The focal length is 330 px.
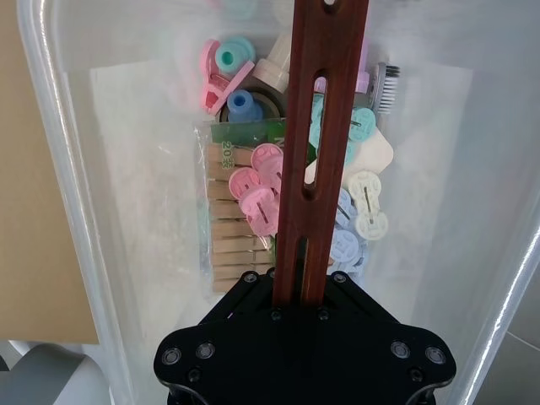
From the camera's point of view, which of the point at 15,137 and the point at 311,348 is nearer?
the point at 311,348

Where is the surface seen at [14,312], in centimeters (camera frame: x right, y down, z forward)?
(-33.4, 14.4, 43.2)

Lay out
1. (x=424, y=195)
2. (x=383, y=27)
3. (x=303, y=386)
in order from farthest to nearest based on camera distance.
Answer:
(x=424, y=195) > (x=383, y=27) > (x=303, y=386)

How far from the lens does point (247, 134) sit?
24.3cm

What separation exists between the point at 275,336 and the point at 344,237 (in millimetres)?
162

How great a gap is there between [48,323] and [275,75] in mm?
441

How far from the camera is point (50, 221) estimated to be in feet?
1.21

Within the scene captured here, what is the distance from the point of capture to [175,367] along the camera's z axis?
10.2 centimetres

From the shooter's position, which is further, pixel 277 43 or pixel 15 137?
pixel 15 137

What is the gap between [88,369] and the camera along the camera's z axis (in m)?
0.51

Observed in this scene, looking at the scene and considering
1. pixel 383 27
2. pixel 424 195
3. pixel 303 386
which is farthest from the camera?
pixel 424 195

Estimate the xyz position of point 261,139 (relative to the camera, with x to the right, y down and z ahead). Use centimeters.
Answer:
(-0.5, -4.7, 24.3)

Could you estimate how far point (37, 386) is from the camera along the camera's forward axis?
46.7 cm

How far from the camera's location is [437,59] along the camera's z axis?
24.1cm

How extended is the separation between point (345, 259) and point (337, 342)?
0.16 metres

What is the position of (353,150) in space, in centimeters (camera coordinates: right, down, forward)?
(6.5, -4.0, 25.5)

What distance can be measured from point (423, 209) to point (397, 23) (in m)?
0.16

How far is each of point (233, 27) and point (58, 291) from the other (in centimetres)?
38.1

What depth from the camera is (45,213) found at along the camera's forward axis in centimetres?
36.4

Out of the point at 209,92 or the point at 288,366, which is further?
the point at 209,92

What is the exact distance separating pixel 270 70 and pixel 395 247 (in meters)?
0.20

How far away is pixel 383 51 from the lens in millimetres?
244

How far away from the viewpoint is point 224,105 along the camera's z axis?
0.25 m
